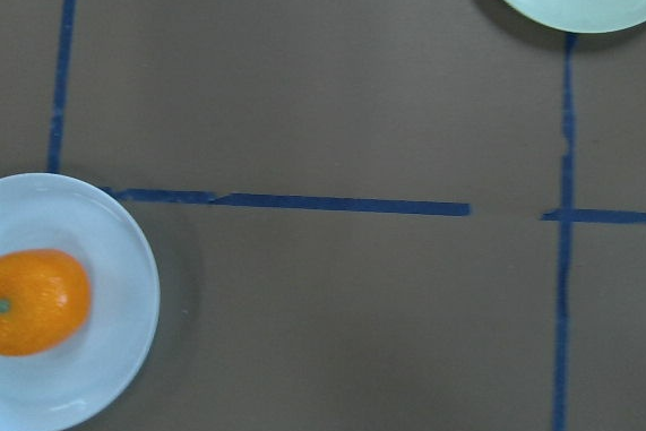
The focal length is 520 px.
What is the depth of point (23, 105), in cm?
41.3
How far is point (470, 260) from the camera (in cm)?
39.8
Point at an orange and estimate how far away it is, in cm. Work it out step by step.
Pixel: (43, 281)
Endpoints: (45, 249), (45, 348)
Size in the image = 348 - 249 = 99 px
Actual size ≈ 7.0 cm
Depth = focal length * actual size / size in the image = 520 * 7.0 / 99 = 36.8 cm
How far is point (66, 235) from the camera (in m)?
0.399
